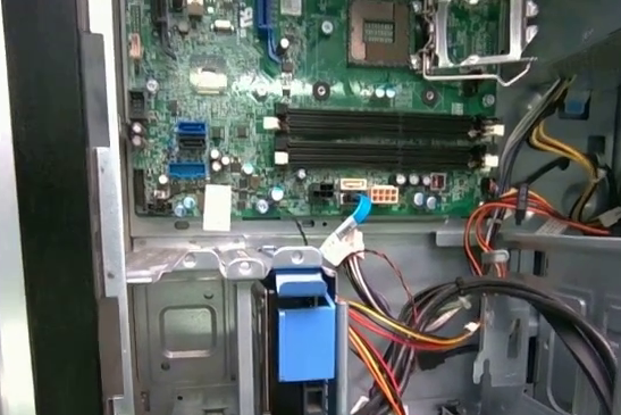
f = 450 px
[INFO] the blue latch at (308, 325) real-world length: 4.0 centimeters
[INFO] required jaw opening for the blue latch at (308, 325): 2.1 centimeters
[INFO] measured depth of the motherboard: 28.5 centimeters
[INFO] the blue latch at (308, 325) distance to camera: 15.9 centimeters
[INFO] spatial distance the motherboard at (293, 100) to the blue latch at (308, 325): 18.0 centimeters
